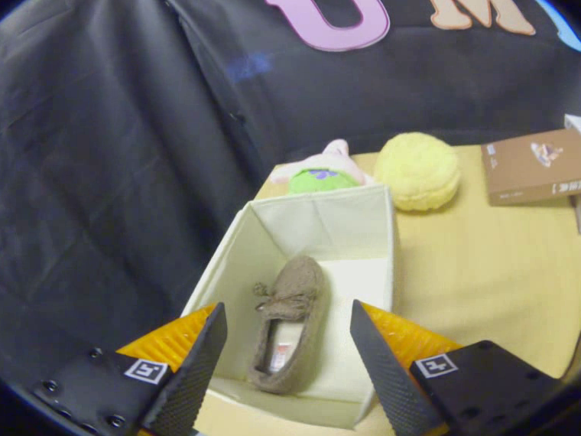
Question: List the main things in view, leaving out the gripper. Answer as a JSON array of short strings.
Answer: ["cream open box", "brown shoe", "round yellow plush object", "pink and green soft toy", "brown box", "wooden table", "dark cloth", "coloured letter cut-outs"]

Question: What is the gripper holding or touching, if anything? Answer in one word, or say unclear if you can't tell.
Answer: Unclear

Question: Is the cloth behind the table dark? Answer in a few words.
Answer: Yes, it's dark.

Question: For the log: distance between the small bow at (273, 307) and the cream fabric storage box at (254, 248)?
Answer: About 9.5 cm.

